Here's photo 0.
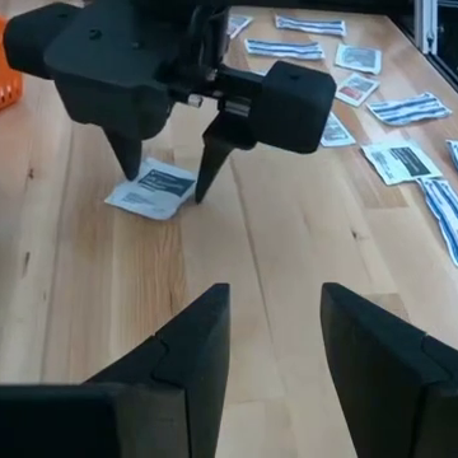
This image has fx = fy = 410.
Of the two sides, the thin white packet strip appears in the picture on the left.
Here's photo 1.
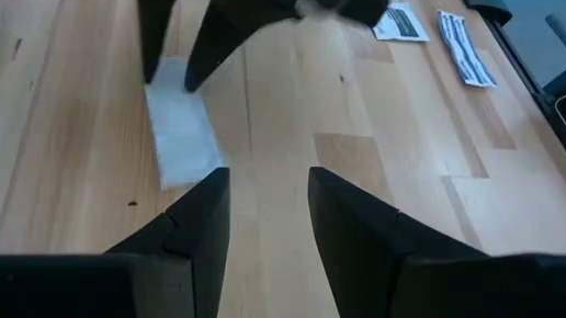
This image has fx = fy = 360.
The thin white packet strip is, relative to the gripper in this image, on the right.
